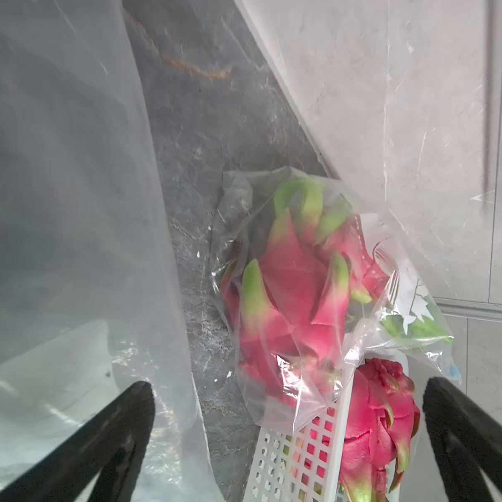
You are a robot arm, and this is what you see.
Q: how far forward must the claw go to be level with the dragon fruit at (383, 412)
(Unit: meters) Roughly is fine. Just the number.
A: 0.13
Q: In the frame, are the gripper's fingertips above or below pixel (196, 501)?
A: Above.
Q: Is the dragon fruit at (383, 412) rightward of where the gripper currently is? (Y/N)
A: Y.
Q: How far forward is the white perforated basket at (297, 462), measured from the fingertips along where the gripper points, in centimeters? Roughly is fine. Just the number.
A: 8
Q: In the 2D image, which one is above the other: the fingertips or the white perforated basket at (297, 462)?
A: The fingertips.
